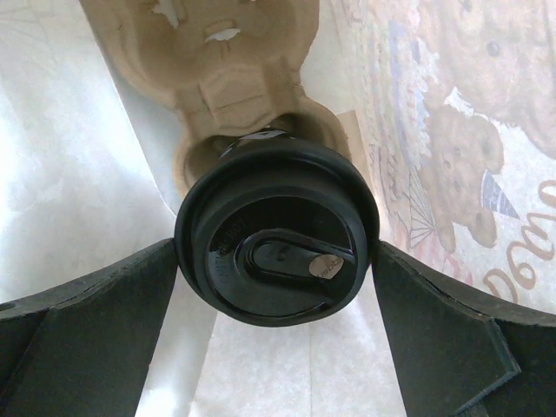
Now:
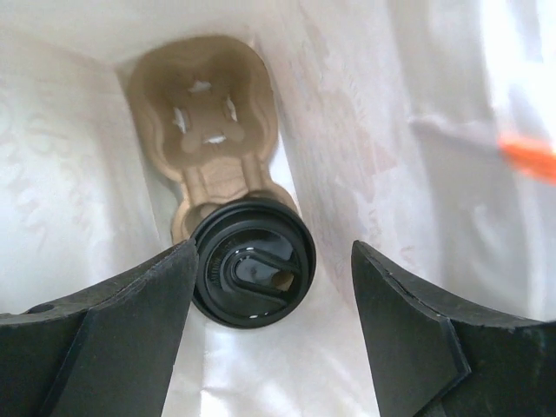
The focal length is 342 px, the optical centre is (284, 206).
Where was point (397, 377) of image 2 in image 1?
on the gripper
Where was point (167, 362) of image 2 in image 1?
on the gripper
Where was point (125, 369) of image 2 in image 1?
on the gripper
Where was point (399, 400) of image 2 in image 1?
on the gripper
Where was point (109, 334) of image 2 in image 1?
on the gripper
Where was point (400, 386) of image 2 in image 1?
on the gripper
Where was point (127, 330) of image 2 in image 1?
on the gripper
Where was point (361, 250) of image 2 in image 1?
on the gripper
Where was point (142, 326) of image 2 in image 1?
on the gripper
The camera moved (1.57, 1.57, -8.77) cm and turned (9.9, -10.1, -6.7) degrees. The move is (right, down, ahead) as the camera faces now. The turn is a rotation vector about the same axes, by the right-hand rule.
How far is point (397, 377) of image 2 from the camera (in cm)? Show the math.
Match in image 1: it moves with the camera, so can't triangulate
Depth by eye ≈ 8.7 cm
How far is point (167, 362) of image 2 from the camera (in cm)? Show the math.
Match in image 1: it moves with the camera, so can't triangulate
Depth by eye ≈ 11.3 cm
